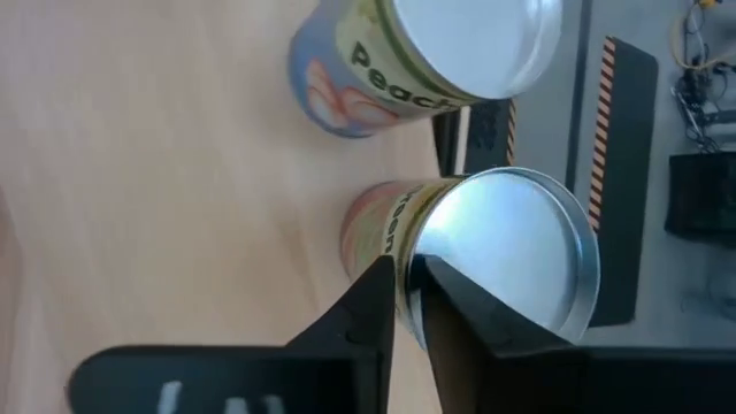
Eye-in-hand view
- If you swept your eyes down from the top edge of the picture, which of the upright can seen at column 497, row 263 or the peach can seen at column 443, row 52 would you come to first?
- the peach can
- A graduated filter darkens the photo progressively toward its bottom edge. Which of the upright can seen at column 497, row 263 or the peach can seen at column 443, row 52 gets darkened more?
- the upright can
